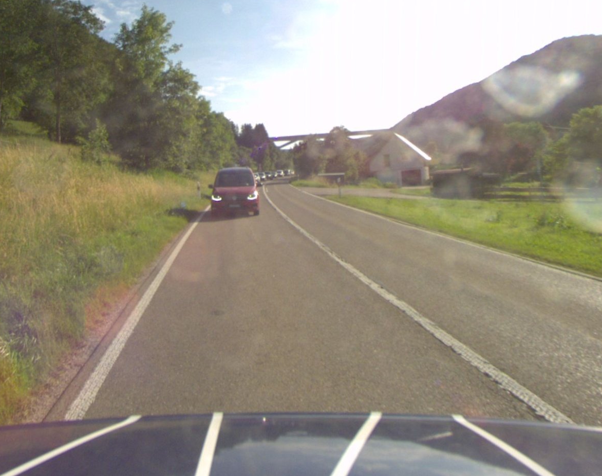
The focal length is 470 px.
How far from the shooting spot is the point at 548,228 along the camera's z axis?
47.0 ft

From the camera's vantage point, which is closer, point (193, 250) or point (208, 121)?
point (193, 250)

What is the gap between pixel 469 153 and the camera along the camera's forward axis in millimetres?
74191

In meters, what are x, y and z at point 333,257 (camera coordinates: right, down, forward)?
(0.51, 0.35, 9.24)

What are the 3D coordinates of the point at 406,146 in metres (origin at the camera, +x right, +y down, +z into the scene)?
(16.03, -14.84, 77.75)

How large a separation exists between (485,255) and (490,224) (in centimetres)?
828

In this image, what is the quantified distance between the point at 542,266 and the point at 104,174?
65.4ft

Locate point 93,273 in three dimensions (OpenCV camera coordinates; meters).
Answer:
(-3.33, 0.58, 7.09)

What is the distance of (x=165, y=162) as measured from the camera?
35.7 metres

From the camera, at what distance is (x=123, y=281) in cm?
668

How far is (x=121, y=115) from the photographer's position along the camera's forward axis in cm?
3183

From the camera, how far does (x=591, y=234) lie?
13346mm

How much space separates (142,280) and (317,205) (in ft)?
48.9

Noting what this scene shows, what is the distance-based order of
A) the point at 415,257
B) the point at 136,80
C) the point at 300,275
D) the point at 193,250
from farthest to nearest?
the point at 136,80 > the point at 193,250 > the point at 415,257 > the point at 300,275

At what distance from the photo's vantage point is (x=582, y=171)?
55.8 meters

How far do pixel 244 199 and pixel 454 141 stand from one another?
230ft

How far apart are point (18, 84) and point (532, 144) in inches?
2746

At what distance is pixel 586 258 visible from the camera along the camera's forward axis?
30.8 ft

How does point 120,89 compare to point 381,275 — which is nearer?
point 381,275

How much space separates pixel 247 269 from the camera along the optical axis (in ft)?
26.8

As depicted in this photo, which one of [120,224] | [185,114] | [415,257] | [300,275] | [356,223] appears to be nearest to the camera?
[300,275]

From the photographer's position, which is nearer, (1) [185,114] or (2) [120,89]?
(2) [120,89]

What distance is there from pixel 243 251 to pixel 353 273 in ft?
9.58
